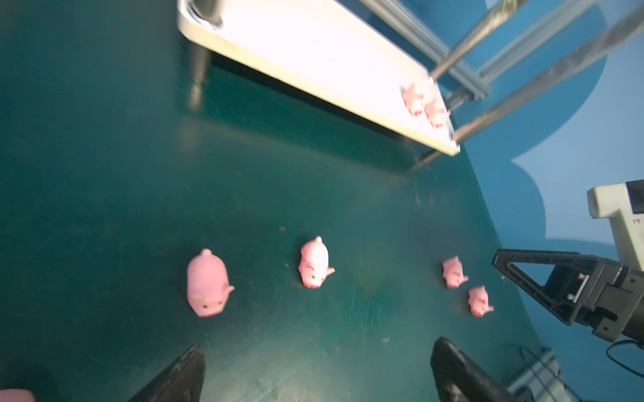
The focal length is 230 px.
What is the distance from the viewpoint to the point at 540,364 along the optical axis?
0.49 meters

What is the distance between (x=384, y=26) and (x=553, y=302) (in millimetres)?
548

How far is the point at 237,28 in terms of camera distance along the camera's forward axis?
0.22m

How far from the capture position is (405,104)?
1.231 feet

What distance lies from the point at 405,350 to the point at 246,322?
0.22 m

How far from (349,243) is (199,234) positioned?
17.8 centimetres

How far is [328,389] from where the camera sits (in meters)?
0.23

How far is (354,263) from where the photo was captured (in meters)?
0.30

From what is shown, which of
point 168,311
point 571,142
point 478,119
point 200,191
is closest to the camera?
point 168,311

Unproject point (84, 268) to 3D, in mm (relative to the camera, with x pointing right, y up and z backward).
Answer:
(-166, -32, -160)

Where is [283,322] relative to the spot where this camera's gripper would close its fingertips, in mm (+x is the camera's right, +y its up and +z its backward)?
(-33, -45, -130)

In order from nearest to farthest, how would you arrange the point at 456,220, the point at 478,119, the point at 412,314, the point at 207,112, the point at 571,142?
the point at 207,112, the point at 412,314, the point at 478,119, the point at 456,220, the point at 571,142

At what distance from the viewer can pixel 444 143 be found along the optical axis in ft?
1.40

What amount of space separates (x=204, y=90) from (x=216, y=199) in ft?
0.41

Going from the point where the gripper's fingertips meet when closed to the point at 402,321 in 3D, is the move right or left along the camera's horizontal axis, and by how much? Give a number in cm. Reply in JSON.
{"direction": "right", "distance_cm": 11.8}

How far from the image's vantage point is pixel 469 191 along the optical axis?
1.928ft

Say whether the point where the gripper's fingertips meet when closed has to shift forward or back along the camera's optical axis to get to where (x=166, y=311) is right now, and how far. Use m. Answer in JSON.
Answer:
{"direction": "forward", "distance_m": 0.084}

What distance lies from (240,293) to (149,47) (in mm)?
256

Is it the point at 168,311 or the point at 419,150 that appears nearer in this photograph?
the point at 168,311

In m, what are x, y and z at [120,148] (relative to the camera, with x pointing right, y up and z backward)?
(-0.169, 0.058, -0.194)

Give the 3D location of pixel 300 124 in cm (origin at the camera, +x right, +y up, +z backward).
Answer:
(-2.5, 12.6, -32.0)

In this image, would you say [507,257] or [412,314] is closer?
[507,257]

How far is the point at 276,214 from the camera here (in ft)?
0.84

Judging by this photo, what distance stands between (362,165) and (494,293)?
1.321ft

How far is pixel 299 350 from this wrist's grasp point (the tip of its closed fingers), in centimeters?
14.9

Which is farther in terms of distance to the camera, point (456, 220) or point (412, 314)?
point (456, 220)

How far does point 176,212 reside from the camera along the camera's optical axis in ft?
0.66
